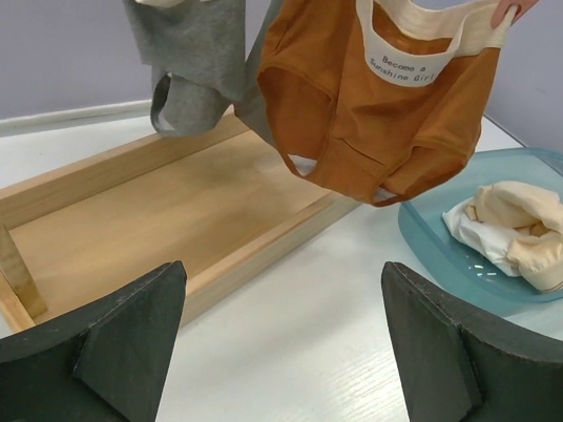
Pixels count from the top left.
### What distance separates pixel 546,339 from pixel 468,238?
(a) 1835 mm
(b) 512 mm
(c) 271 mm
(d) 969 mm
b

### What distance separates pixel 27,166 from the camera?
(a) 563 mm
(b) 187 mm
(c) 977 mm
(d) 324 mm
a

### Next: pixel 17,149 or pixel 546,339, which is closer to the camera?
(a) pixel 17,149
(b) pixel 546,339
b

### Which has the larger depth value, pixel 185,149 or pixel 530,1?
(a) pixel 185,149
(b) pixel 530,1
a

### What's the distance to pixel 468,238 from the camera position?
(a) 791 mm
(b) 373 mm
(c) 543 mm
c

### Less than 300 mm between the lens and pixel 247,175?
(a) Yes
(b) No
b

